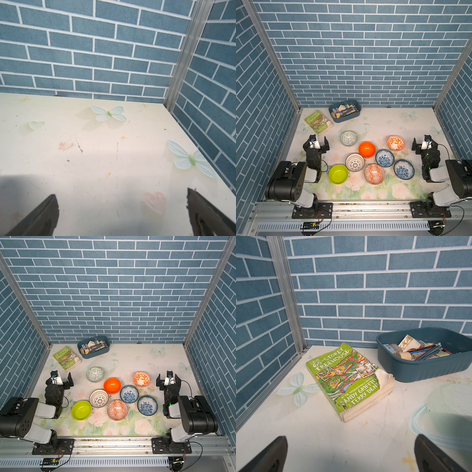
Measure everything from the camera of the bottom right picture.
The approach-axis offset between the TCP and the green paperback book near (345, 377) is 19 centimeters.
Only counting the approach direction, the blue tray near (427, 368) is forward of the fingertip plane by 19 centimeters.
